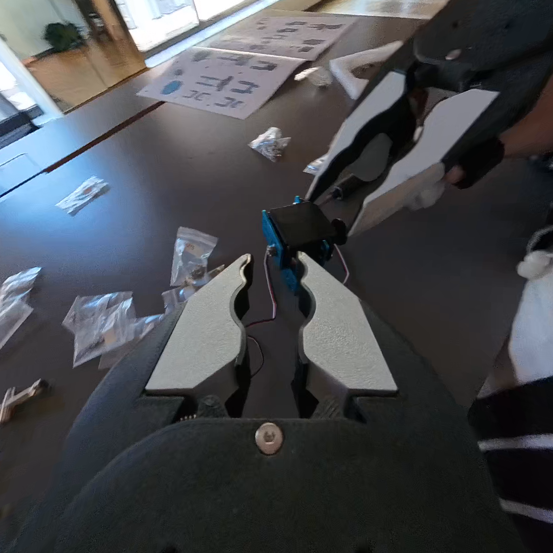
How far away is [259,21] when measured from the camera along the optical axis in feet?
1.898

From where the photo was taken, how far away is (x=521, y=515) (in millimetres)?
116

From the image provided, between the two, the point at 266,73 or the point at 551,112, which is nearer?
the point at 551,112

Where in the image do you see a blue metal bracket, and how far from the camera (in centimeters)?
[270,232], 16.8 centimeters

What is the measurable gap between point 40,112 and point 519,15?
3.596 meters

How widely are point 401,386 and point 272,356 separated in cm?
12.8

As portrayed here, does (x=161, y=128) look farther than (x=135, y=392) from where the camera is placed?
Yes

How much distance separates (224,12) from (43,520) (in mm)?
4691

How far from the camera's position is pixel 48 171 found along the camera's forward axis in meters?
0.377

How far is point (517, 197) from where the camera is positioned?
0.223 metres

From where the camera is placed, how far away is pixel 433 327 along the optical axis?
176mm

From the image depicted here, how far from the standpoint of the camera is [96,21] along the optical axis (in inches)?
156.05

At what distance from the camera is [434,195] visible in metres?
0.171

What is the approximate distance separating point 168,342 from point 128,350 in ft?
0.513

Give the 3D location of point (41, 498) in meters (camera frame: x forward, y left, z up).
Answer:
(0.156, 0.158, -0.149)

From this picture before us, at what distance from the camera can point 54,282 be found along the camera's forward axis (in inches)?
9.86

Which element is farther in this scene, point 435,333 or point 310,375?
point 435,333

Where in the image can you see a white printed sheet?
(239,75)

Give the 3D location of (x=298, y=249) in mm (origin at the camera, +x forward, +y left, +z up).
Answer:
(157, -15, 18)
